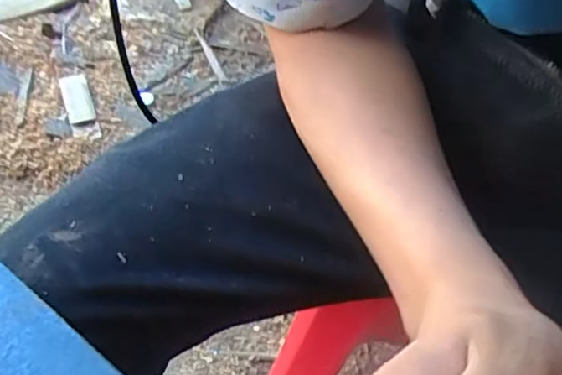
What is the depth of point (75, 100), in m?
1.391
